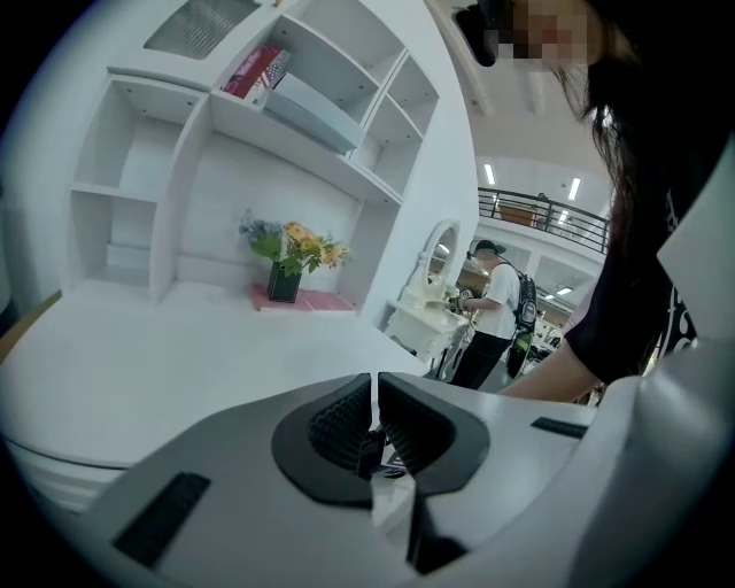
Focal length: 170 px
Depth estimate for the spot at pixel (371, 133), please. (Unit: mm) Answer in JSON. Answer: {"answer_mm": 648}
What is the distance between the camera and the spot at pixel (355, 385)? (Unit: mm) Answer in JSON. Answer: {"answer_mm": 89}
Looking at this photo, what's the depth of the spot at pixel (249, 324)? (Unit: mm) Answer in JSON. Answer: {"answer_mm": 394}
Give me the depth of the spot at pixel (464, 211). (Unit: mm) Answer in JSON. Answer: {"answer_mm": 1696}
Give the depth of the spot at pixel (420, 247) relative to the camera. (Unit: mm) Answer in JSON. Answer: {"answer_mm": 1329}
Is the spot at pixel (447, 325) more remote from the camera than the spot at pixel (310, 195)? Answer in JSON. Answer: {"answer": true}
